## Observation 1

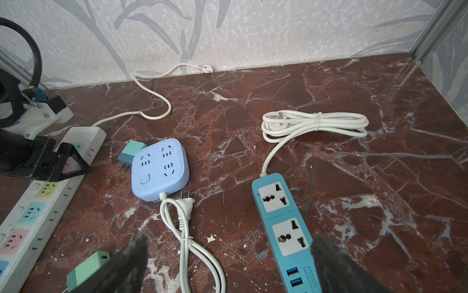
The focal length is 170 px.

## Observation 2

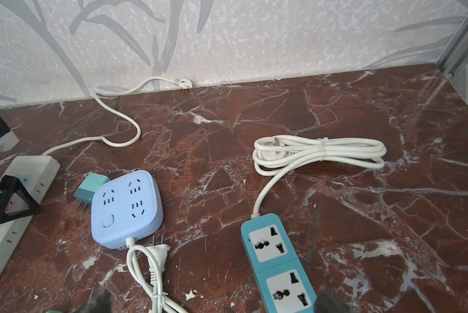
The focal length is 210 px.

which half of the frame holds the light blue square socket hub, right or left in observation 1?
left

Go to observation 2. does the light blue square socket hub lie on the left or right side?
left

